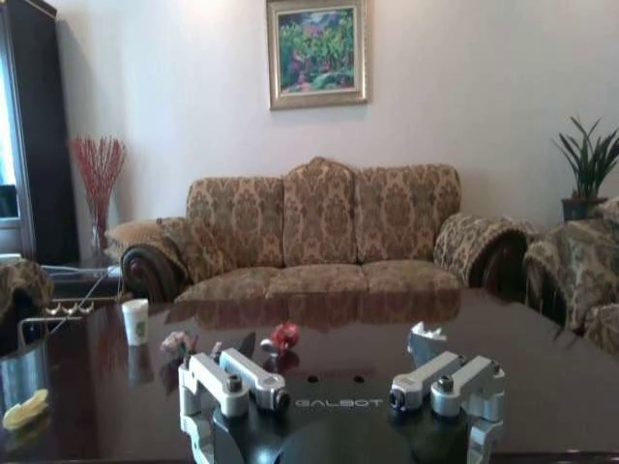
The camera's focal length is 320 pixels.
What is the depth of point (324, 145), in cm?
264.0
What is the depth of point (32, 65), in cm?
247.3
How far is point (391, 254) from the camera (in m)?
2.24
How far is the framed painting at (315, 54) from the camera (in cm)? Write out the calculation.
Physical size ≈ 80.6 cm
Edge pixels: (269, 54), (368, 54)
Apparent size = 368 − 269 = 99 px
Distance from the camera = focal length × physical size ÷ apparent size = 320 × 80.6 ÷ 99 = 260.5 cm
